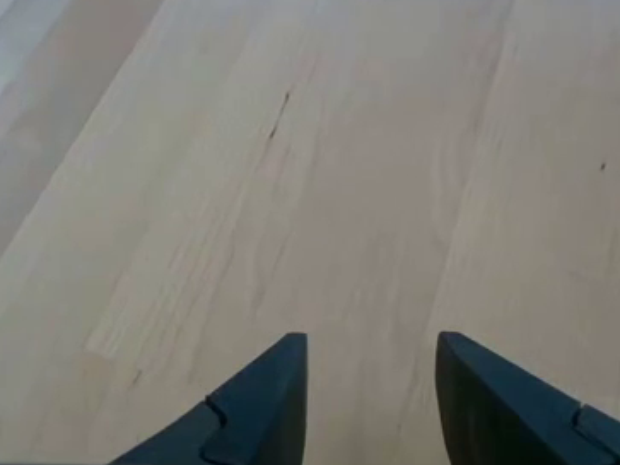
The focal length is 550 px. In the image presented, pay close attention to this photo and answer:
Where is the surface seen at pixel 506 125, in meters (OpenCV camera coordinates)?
(0.061, -0.033, 0.175)

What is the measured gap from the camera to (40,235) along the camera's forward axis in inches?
7.36

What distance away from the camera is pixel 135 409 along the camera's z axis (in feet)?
0.489

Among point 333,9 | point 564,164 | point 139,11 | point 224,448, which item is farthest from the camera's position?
point 139,11

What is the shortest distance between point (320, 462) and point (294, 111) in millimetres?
116

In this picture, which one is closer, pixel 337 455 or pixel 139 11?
pixel 337 455

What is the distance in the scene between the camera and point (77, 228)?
186mm

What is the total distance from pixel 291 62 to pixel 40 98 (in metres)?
0.103

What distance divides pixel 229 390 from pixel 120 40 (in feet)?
0.647

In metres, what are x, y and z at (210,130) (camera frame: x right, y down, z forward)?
(-0.035, -0.036, 0.197)

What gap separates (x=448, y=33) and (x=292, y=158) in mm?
73

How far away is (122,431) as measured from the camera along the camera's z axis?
146mm

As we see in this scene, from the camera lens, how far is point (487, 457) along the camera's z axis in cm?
7.8

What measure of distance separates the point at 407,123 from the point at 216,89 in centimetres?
7.3

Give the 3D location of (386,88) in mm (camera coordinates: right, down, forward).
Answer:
(26, -49, 192)

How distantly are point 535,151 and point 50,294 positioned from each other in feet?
0.514

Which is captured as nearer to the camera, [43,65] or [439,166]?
[439,166]

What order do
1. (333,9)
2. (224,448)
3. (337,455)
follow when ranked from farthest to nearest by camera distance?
(333,9) → (337,455) → (224,448)

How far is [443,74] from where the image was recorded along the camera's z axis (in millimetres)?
190

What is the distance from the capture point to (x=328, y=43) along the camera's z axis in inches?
8.22

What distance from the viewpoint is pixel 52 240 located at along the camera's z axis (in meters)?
0.185

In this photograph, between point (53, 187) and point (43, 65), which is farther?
point (43, 65)

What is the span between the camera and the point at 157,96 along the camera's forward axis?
0.211 m
